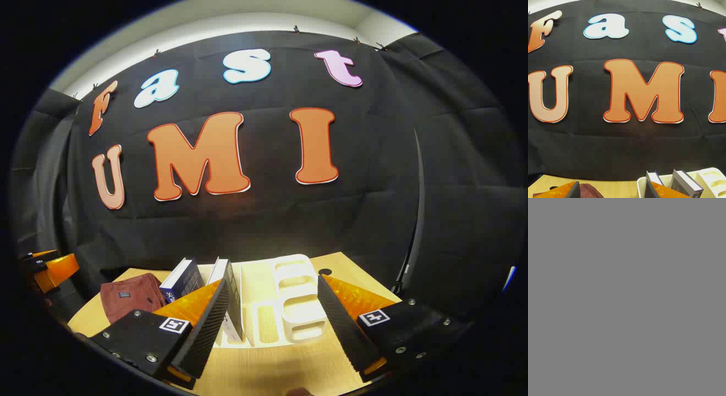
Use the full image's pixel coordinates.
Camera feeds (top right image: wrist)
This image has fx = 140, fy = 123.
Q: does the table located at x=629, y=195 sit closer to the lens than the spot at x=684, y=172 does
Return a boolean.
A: false
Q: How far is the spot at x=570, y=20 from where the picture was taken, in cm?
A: ~68.4 centimetres
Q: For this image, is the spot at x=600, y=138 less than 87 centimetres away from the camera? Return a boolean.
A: true
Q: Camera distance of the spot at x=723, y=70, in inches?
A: ~25.7 inches
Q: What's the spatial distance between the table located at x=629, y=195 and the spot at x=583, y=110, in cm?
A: ~53.2 centimetres
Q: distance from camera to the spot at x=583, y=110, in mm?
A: ~617 millimetres
